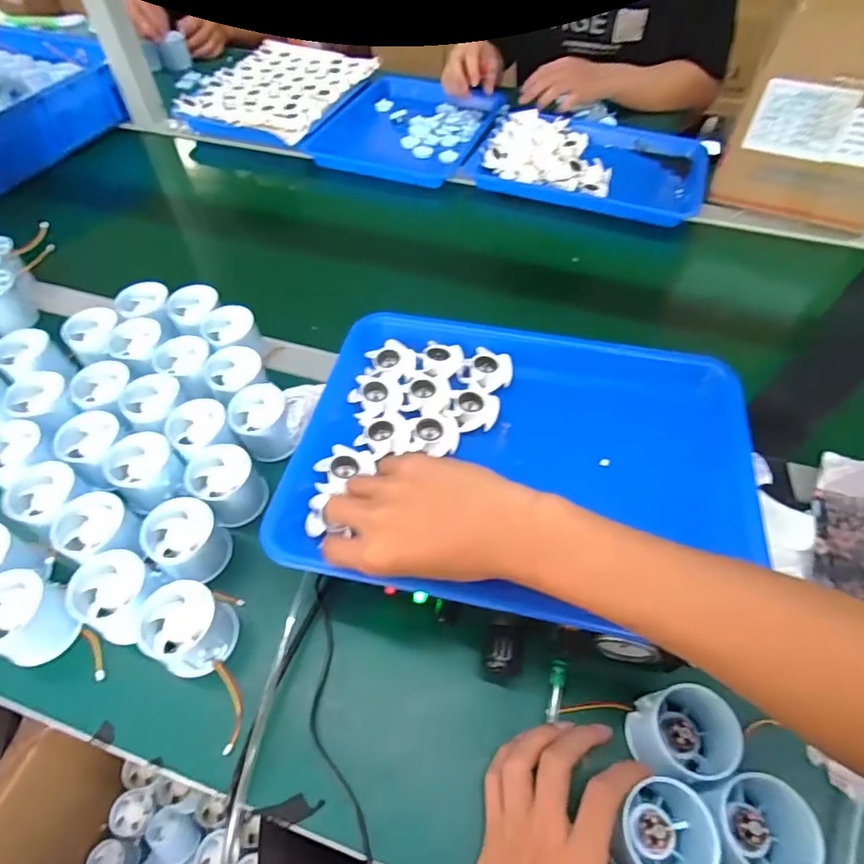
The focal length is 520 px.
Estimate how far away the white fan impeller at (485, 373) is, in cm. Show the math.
Endpoints: (464, 364), (512, 379)
Physical size ≈ 4.5 cm
Size in pixels = √((512 - 464)² + (379 - 364)²) = 50 px
Depth = focal length · physical size / size in pixels = 520 · 4.5 / 50 = 46.8 cm
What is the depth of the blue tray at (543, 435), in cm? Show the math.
Endpoints: (273, 493), (771, 563)
Physical size ≈ 39.5 cm
Size in pixels = √((771 - 273)² + (563 - 493)²) = 503 px
Depth = focal length · physical size / size in pixels = 520 · 39.5 / 503 = 40.8 cm
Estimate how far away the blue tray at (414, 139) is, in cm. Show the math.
Endpoints: (303, 147), (503, 100)
Physical size ≈ 35.2 cm
Size in pixels = √((503 - 303)² + (147 - 100)²) = 205 px
Depth = focal length · physical size / size in pixels = 520 · 35.2 / 205 = 89.3 cm
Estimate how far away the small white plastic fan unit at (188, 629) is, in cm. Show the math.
Endpoints: (138, 629), (240, 629)
Physical size ≈ 7.3 cm
Size in pixels = 240 - 138 = 102 px
Depth = focal length · physical size / size in pixels = 520 · 7.3 / 102 = 37.2 cm
